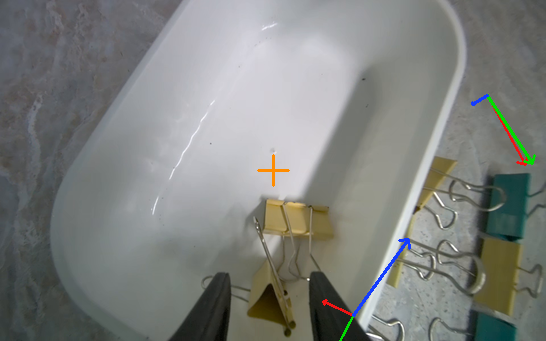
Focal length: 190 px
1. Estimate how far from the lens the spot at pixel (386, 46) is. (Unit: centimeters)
15.1 centimetres
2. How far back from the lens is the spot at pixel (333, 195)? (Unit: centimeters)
16.2 centimetres
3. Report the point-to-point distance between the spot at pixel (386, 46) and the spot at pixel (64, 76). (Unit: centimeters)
27.9 centimetres
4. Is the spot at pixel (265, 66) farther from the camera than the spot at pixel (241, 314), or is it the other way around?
the spot at pixel (265, 66)
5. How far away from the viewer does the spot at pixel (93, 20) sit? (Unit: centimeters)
18.1 centimetres
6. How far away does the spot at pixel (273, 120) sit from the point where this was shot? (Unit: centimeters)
16.9 centimetres
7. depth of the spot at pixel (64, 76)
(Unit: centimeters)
17.3 centimetres
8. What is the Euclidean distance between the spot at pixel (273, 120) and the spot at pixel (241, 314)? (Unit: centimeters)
14.7 centimetres
